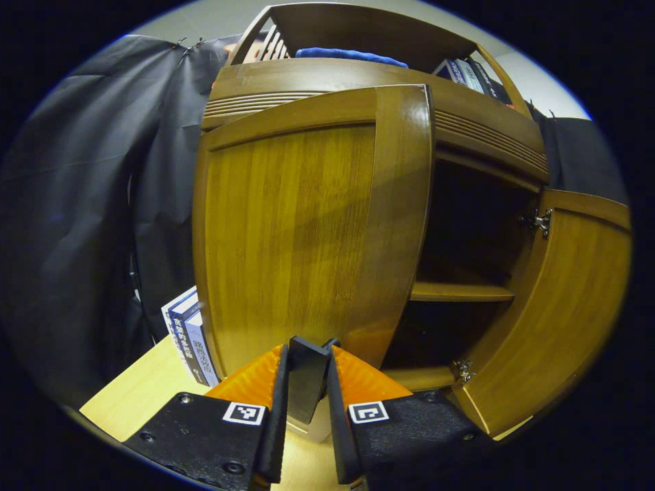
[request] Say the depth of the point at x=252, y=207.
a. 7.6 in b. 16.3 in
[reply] a
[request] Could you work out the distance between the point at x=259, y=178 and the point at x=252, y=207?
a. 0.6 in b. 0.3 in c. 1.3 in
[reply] c
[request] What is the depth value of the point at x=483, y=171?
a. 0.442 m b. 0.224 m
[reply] b
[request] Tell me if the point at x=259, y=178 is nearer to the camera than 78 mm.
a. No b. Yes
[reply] a
